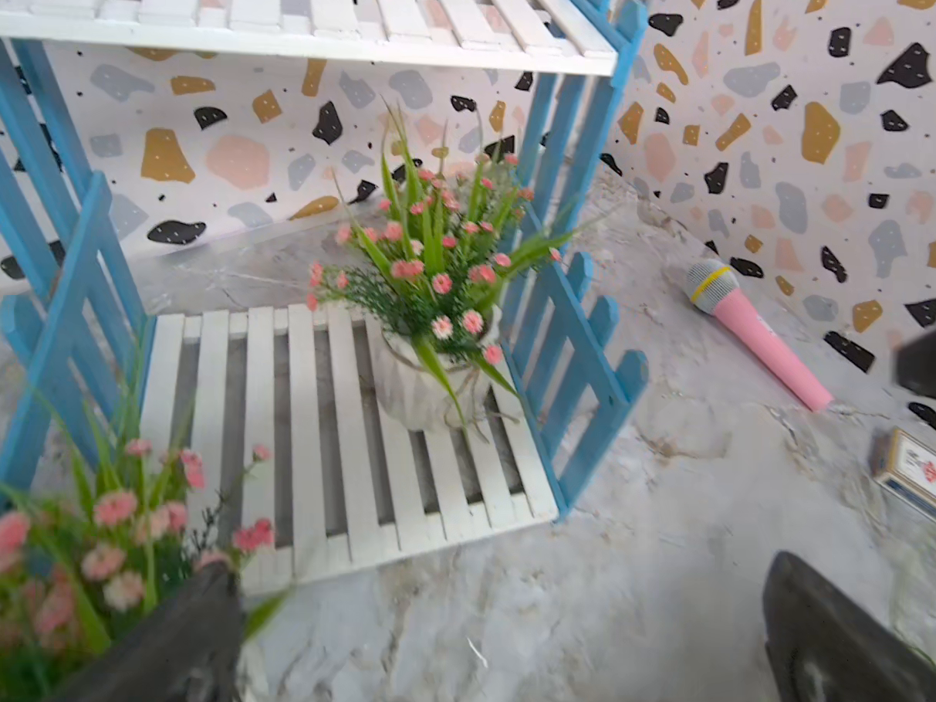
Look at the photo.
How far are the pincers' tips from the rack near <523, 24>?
233 mm in a straight line.
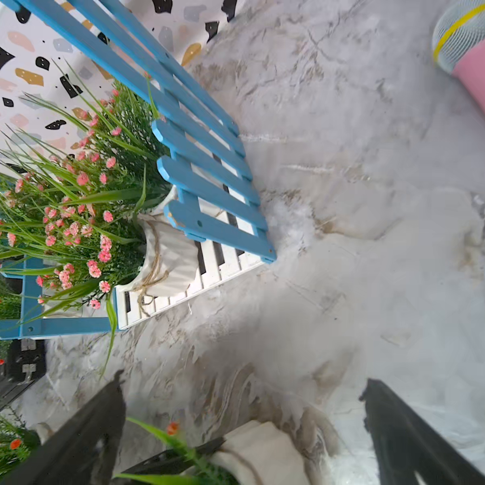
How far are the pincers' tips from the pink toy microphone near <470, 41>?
304 mm in a straight line.
